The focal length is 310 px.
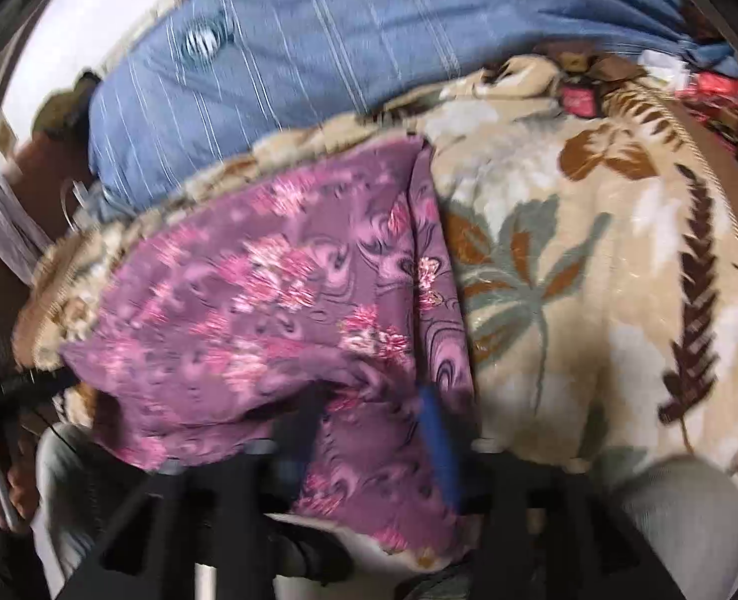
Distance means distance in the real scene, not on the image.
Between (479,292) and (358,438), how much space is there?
11.2cm

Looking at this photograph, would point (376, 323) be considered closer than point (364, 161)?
Yes

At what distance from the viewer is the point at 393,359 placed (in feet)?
0.552

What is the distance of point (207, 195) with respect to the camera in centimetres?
44.7

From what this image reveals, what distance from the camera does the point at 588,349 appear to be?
0.450ft

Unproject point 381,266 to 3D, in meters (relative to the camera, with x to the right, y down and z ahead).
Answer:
(0.007, -0.020, 0.183)

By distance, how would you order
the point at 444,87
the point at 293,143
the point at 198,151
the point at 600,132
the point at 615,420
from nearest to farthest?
the point at 615,420 → the point at 600,132 → the point at 444,87 → the point at 293,143 → the point at 198,151

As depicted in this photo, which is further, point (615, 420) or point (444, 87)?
point (444, 87)

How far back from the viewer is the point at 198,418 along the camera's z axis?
0.580 feet

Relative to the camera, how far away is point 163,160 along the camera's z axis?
50.9 centimetres

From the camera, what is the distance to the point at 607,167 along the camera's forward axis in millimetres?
164

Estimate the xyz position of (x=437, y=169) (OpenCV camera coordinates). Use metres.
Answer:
(0.050, -0.097, 0.208)

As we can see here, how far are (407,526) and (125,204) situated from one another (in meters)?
0.839

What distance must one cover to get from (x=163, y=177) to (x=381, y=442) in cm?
69.4

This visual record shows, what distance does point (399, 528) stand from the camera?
0.129 metres

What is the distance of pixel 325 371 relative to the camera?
175 millimetres

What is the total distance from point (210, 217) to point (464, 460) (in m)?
0.281

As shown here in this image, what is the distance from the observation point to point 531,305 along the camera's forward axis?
0.546ft

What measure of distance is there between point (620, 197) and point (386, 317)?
0.609 feet

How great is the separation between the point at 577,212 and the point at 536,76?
269 millimetres

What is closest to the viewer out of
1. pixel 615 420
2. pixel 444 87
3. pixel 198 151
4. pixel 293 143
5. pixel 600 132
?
pixel 615 420

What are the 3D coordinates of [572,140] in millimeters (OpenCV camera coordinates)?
(199, -159, 223)

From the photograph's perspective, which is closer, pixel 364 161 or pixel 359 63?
pixel 364 161
